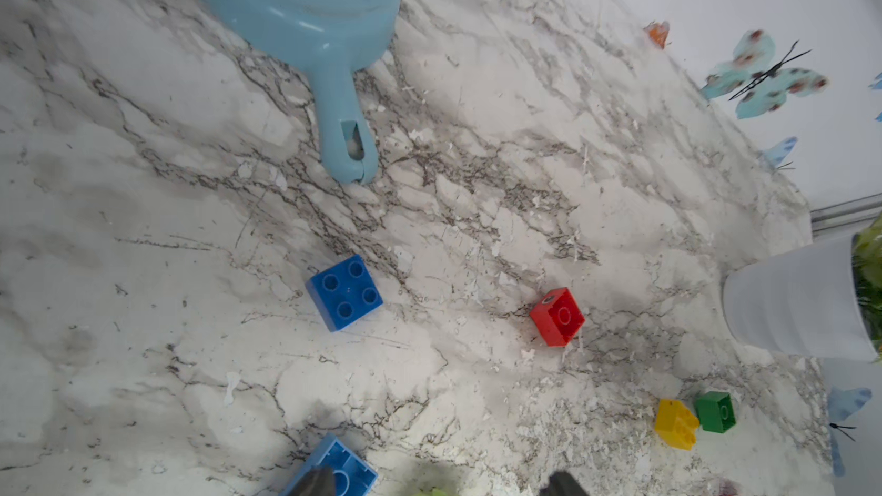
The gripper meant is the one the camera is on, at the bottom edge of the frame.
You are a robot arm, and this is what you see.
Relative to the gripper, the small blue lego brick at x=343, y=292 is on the left.
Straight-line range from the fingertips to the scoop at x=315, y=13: 240 mm.
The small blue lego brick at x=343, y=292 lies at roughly 199 mm from the camera.
